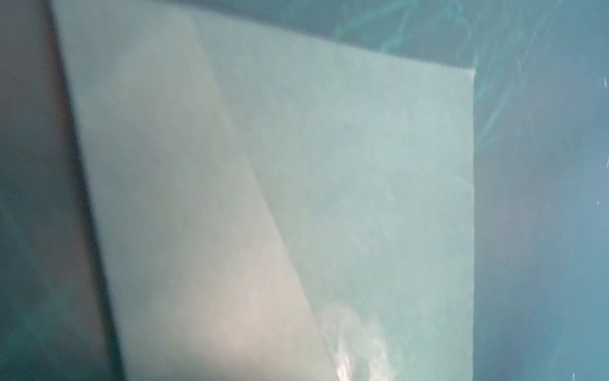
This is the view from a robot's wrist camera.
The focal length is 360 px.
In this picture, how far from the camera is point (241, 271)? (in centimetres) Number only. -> 7.2
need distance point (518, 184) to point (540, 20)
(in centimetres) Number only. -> 6.0
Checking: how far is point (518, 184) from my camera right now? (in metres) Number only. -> 0.140
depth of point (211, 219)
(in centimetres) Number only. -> 6.8
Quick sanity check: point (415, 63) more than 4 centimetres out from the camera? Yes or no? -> yes
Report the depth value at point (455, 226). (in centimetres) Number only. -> 11.5
